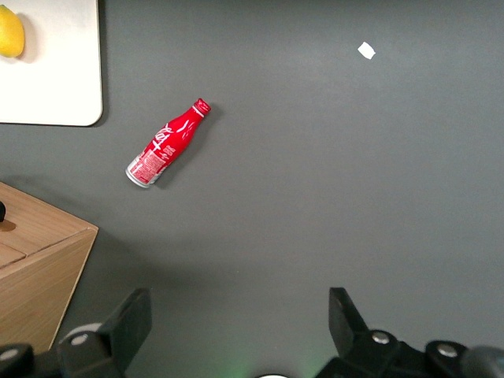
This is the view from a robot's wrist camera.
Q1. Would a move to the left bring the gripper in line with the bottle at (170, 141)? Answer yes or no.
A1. yes

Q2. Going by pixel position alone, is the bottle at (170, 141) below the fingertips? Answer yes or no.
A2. no

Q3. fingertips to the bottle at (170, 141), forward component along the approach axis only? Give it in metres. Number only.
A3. 0.361

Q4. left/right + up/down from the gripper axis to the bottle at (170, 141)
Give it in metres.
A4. left 0.133 / up 0.088

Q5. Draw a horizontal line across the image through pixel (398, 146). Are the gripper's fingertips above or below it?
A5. below

